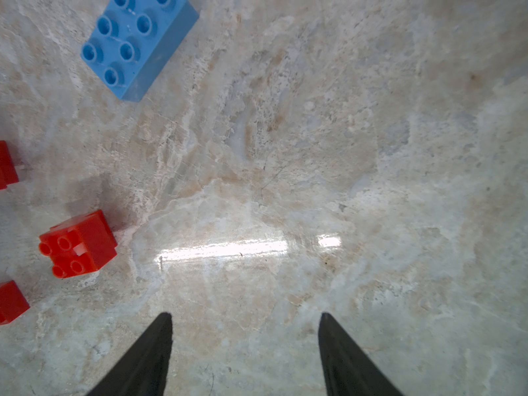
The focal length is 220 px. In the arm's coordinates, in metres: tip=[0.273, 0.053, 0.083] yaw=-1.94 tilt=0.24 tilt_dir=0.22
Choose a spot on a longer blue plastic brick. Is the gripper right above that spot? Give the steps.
Longer blue plastic brick: at (138, 45)
Where the gripper would land: (264, 243)
Offset right in the picture ≈ -0.070 m
Offset up in the picture ≈ 0.117 m
Picture right, in the arm's axes = (cos(yaw), sin(yaw)) = (cos(-1.94), sin(-1.94)) = (-0.361, -0.933)
Picture up, in the arm's axes = (-sin(yaw), cos(yaw)) = (0.933, -0.361)
Move = offset right × picture right + offset up × picture up = -0.070 × (-0.361, -0.933) + 0.117 × (0.933, -0.361) = (0.134, 0.023) m
Target = tip + move = (0.273, 0.053) + (0.134, 0.023) = (0.407, 0.076) m
Length of the move = √(0.134² + 0.023²) = 0.136 m
Lined up (within 0.02 m)? 0.136 ≥ 0.02, so no
